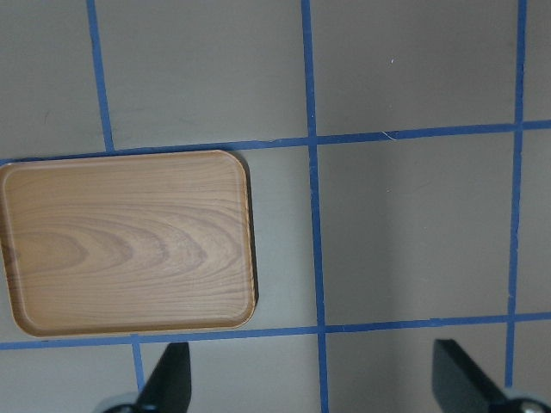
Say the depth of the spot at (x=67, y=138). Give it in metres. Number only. 0.48
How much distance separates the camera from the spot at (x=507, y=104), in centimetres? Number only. 46
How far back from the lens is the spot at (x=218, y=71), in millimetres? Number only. 463
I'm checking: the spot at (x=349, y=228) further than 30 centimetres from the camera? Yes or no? Yes
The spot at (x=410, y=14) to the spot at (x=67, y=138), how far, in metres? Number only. 0.43
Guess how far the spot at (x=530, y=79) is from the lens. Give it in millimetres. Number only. 460
